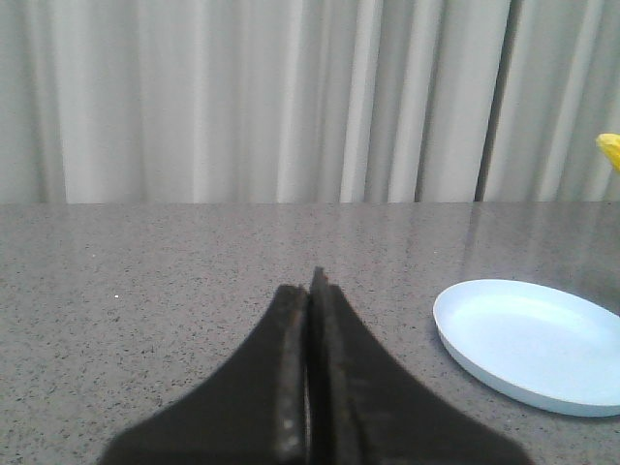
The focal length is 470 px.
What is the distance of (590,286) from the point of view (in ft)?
1.825

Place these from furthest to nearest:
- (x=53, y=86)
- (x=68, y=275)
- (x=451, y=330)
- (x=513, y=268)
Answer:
(x=53, y=86), (x=513, y=268), (x=68, y=275), (x=451, y=330)

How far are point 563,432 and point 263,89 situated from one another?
1.888ft

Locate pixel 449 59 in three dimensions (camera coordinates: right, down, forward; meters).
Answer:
(0.222, -0.243, 0.768)

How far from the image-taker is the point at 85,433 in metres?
0.311

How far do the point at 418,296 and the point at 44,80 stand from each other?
22.83 inches

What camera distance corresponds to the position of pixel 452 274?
0.563m

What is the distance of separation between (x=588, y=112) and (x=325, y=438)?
919 millimetres

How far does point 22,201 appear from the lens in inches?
27.95

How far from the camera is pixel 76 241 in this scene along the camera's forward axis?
59.2 cm

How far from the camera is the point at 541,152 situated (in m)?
0.856

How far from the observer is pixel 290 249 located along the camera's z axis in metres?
0.604

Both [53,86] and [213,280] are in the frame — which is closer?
[213,280]

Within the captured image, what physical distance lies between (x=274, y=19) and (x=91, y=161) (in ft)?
1.103

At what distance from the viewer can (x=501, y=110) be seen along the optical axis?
80.6cm

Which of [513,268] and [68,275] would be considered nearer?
[68,275]

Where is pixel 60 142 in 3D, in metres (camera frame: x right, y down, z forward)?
(-0.360, -0.098, 0.689)

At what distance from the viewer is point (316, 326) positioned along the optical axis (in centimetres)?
10.3

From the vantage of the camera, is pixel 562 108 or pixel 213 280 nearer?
pixel 213 280

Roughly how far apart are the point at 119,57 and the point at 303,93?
0.871 ft

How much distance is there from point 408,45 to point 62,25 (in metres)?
0.492

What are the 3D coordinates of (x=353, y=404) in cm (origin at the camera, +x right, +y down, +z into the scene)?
(0.6, 2.7, 6.6)

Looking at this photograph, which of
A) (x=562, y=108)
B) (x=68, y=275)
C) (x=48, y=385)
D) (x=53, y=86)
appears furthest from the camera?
(x=562, y=108)
